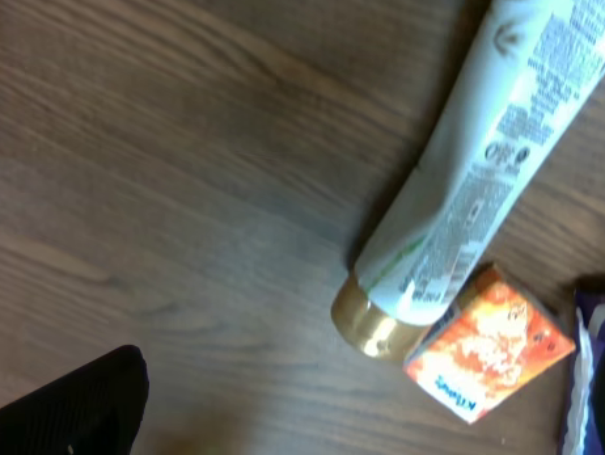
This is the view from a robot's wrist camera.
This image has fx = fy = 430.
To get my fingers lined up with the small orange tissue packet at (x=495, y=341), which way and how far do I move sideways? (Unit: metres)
Around 0.067 metres right.

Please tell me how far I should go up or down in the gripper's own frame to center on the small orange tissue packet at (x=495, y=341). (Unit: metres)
It's 0.076 metres down.

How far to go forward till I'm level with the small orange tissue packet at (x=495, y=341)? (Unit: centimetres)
9.3 centimetres.

